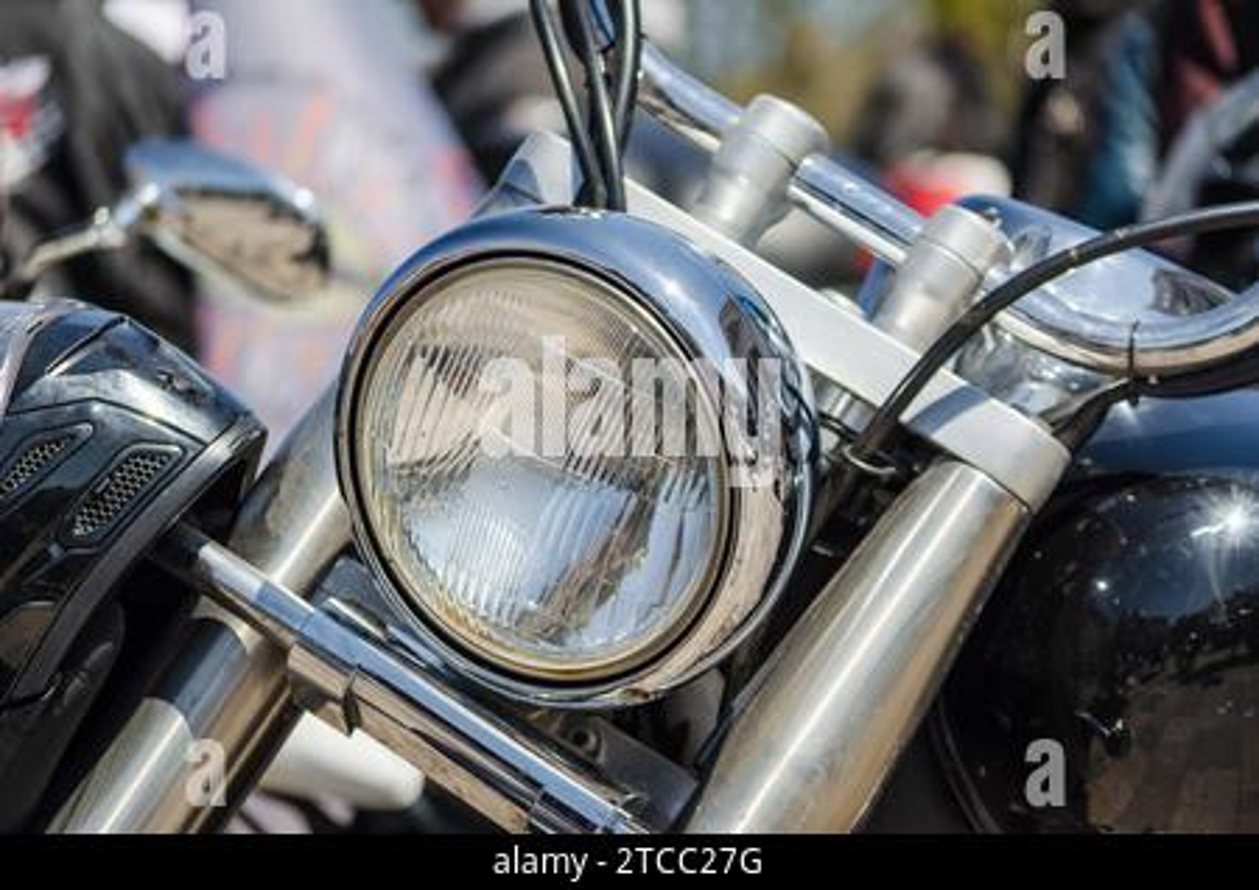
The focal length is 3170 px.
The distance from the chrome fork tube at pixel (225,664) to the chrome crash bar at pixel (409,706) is 0.1 metres.
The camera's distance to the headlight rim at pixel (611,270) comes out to 1.2 metres.
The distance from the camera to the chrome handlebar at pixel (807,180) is 1.4 metres.
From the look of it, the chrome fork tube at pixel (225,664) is 1.3 metres from the camera.
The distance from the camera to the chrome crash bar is 1.3 metres.
